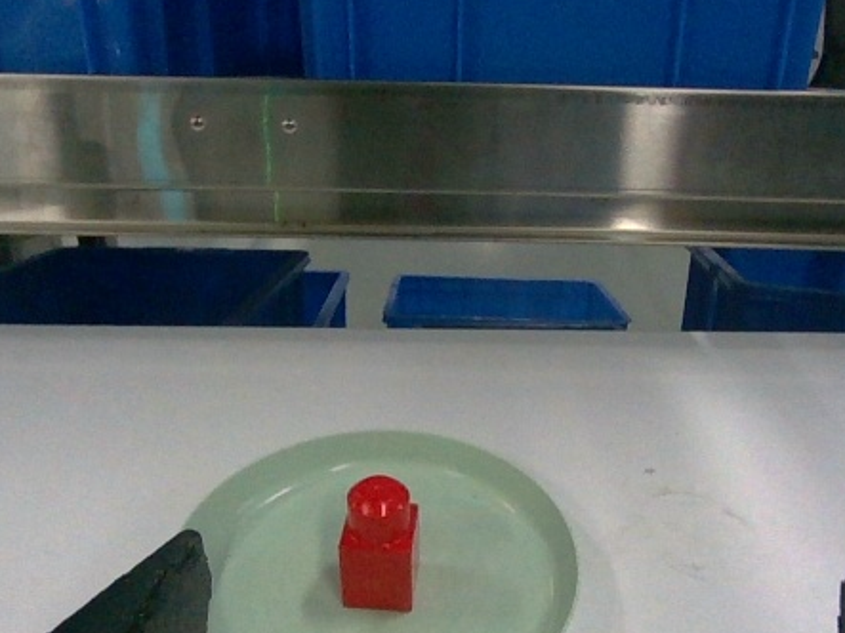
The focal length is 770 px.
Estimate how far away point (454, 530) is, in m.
0.38
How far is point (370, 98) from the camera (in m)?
0.47
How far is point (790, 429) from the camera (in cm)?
47.7
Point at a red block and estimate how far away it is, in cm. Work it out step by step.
Location: (376, 548)
Endpoints: (340, 543), (416, 543)
Span in the image = 416 - 340 = 76 px
True span ~ 3.2 cm
Distance from the camera = focal length * true span / span in the image = 770 * 3.2 / 76 = 32.4 cm
